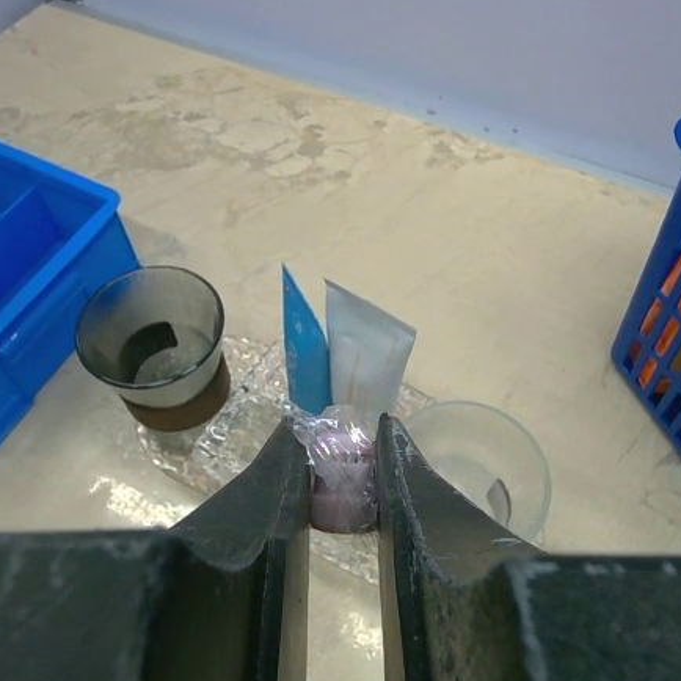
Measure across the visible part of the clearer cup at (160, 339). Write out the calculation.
Physical size ≈ 9.7 cm
Opposite edges: (105, 284), (223, 402)
Size in the image = √((223 - 105)² + (402 - 284)²) = 167 px
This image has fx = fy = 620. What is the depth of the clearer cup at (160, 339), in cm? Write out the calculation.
Distance from the camera = focal length · physical size / size in the image = 620 · 9.7 / 167 = 36.0 cm
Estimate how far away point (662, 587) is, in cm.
3.2
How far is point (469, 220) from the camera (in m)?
0.537
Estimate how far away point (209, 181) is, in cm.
56.0
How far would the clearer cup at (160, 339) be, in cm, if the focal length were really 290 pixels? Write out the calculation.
Distance from the camera = focal length · physical size / size in the image = 290 · 9.7 / 167 = 16.8 cm
